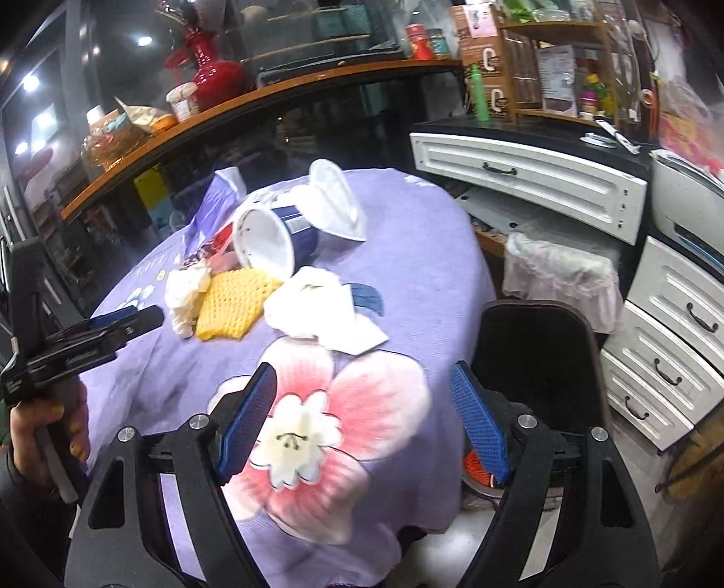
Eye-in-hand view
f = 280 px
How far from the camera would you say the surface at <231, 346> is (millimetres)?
approximately 225mm

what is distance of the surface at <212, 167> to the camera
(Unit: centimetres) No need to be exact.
approximately 160cm

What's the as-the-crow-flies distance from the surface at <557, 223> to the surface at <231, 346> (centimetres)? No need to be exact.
approximately 86cm

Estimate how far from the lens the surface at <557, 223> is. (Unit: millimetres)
approximately 664mm

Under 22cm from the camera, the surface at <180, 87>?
no

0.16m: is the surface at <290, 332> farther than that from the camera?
yes

